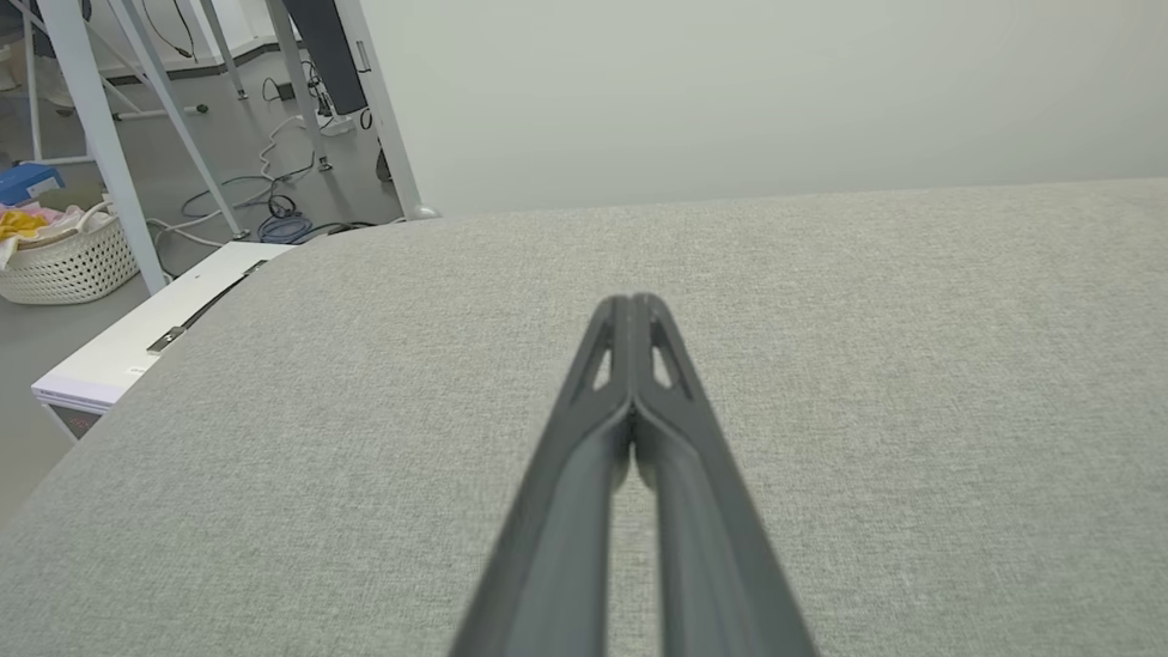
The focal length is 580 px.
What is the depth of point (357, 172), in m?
1.606
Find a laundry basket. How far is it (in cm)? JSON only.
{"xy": [73, 268], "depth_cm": 111.5}
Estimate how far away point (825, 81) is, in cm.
63.8
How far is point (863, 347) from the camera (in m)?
0.301
